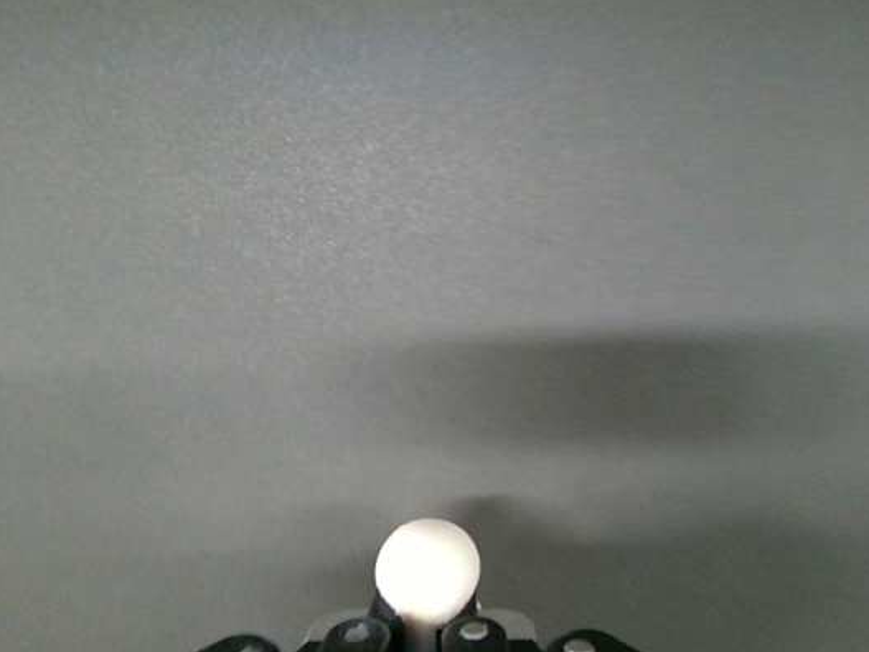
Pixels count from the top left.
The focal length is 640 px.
**Question:** What is the distance between the camera and the bun? (in centimetres) Leave out the unit.
**Answer:** 13.3

**Question:** Determine the physical width of the bun. (in centimetres) Leave out the unit.
**Answer:** 2.3

